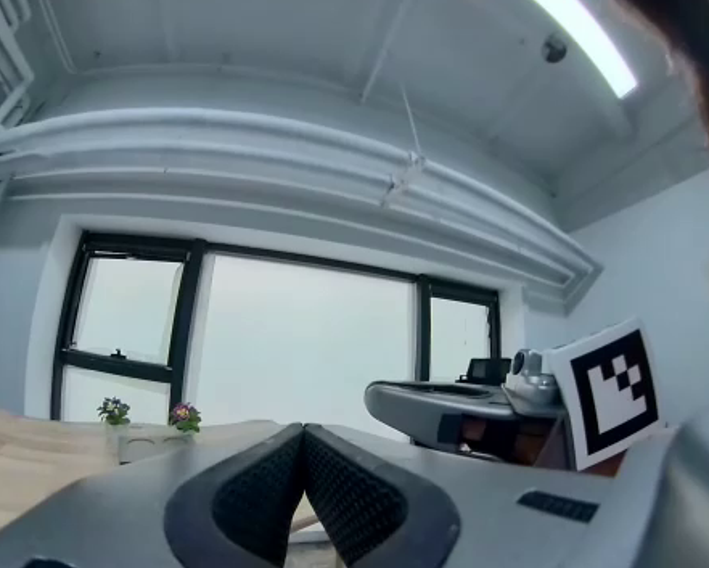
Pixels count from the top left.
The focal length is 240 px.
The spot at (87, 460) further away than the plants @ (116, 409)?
No

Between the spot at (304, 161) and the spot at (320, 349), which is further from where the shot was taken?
The spot at (320, 349)

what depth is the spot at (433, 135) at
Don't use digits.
Seven feet

